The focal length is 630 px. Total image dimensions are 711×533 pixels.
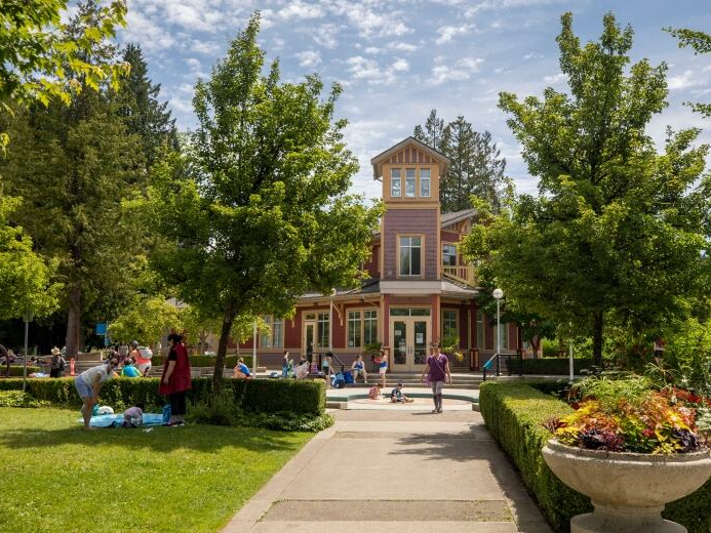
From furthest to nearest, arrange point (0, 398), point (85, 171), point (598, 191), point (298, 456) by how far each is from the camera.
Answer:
1. point (85, 171)
2. point (0, 398)
3. point (598, 191)
4. point (298, 456)

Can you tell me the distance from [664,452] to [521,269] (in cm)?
838

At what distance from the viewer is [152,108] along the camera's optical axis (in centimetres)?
5434

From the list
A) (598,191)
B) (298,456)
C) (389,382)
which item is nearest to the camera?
(298,456)

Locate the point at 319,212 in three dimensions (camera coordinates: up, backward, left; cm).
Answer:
(122, -1430, 81)

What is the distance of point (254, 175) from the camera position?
14450mm

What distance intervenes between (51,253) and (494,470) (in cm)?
2983

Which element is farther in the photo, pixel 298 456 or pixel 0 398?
pixel 0 398

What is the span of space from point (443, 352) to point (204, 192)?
58.5ft

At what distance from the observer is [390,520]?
647cm

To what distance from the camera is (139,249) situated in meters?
36.5

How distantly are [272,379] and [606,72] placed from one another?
1039 centimetres

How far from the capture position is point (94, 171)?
1327 inches

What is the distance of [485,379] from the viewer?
24.7 m

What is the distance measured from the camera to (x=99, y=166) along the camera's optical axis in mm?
33804

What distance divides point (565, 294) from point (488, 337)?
21561mm

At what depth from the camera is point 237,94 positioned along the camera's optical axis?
573 inches

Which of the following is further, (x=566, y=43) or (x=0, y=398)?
(x=0, y=398)

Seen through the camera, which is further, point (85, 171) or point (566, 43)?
point (85, 171)

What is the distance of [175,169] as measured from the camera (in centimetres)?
1464

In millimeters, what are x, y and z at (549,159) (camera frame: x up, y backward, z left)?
(2405, -13994, -4351)

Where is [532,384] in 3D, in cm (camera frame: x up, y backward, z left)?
(-275, -1446, -411)

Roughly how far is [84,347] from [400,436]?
39.4 metres
